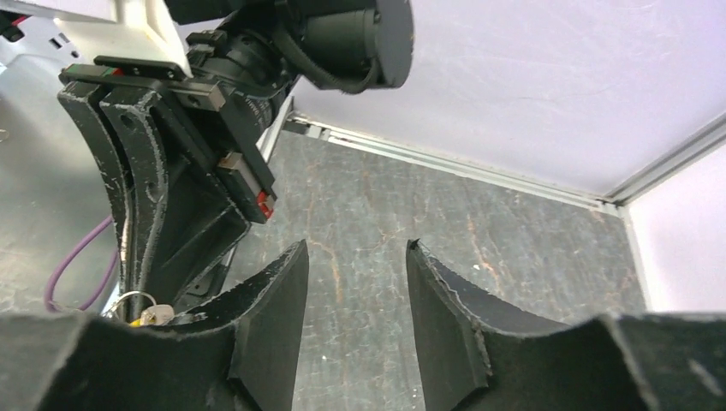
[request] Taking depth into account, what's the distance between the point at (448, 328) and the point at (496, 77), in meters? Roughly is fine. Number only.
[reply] 0.62
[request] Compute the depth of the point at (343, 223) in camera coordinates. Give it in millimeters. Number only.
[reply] 606
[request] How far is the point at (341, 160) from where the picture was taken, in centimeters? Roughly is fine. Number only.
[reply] 67
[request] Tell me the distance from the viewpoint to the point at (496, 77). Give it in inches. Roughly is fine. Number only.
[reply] 24
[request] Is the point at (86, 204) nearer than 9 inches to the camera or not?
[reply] No
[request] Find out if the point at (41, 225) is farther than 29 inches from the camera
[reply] No
